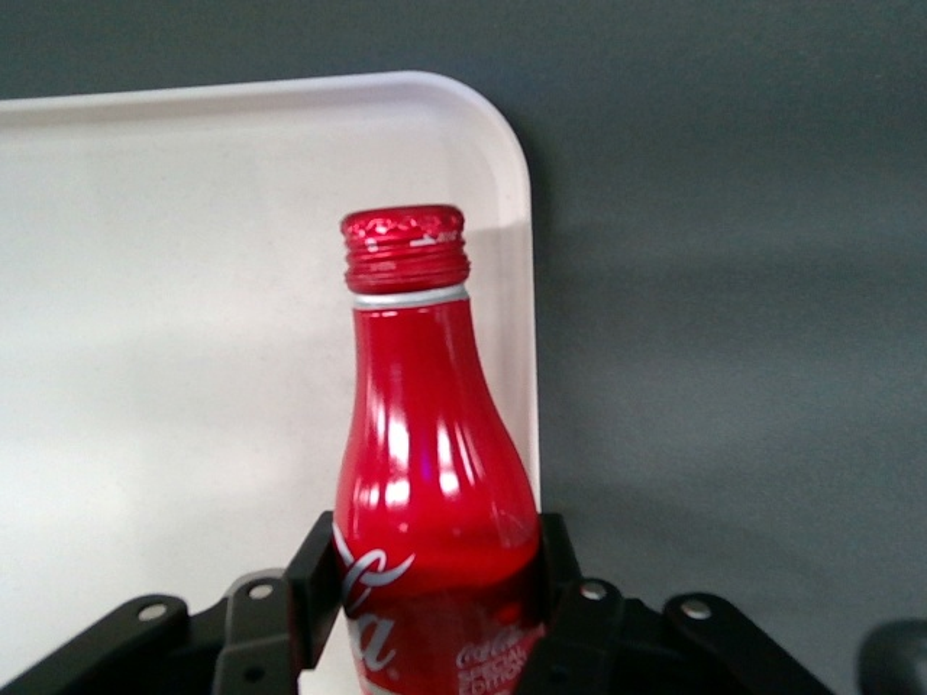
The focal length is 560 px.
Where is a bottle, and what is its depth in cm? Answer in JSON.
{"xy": [436, 513], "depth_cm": 11.3}
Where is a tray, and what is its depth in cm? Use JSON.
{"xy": [178, 340], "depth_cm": 18.8}
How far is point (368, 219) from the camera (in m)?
0.114
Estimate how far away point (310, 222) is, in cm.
18.2
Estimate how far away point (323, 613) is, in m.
0.127
